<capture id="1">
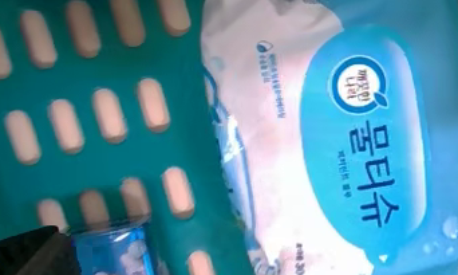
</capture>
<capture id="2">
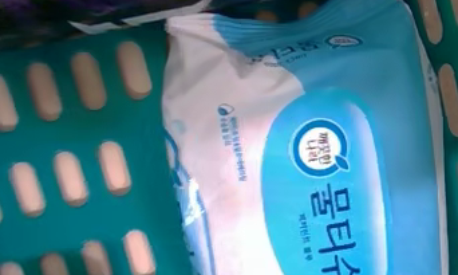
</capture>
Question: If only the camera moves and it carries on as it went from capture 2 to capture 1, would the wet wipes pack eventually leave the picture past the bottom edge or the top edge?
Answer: The top edge

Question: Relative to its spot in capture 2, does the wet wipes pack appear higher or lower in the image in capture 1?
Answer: Higher

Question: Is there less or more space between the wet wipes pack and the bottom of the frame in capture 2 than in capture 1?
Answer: Less

